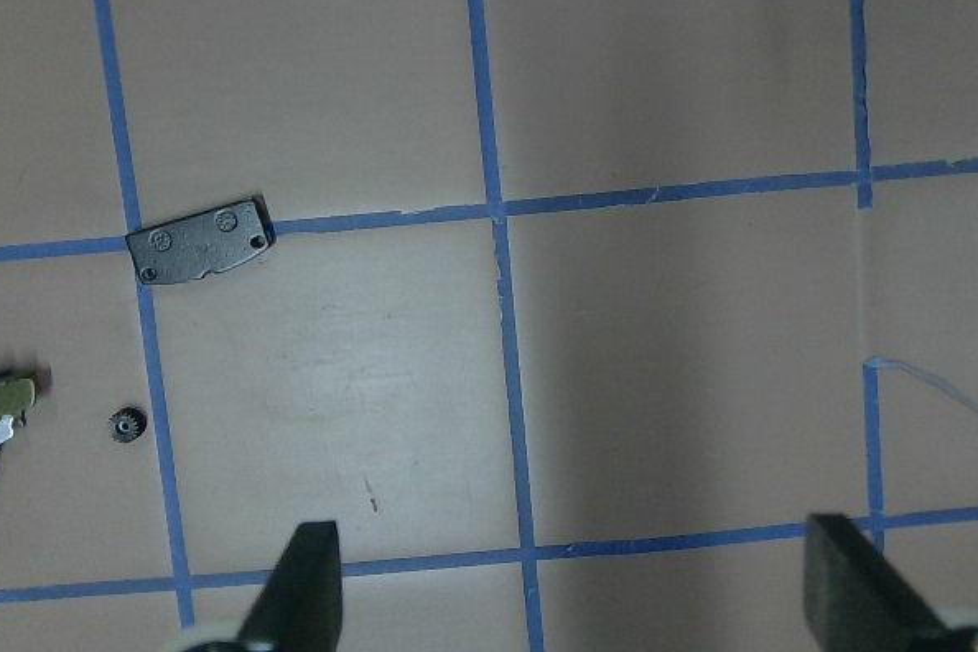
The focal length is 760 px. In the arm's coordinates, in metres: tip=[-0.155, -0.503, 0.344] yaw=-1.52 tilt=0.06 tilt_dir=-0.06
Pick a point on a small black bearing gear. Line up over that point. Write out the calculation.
Small black bearing gear: at (129, 422)
Going straight down, the gripper lands at: (528, 316)
Error right in the image ≈ -0.270 m
Error up in the image ≈ -0.064 m
Image right, in the arm's axes = (cos(yaw), sin(yaw)) = (cos(-1.52), sin(-1.52)) = (0.051, -0.999)
Image up, in the arm's axes = (-sin(yaw), cos(yaw)) = (0.999, 0.051)
Move = error right × image right + error up × image up = -0.270 × (0.051, -0.999) + (-0.064) × (0.999, 0.051) = (-0.078, 0.266) m
Target = tip + move = (-0.155, -0.503) + (-0.078, 0.266) = (-0.233, -0.237) m
Distance to move = √((-0.078)² + 0.266²) = 0.277 m
Already lined up (within 0.02 m)? 0.277 ≥ 0.02, so no
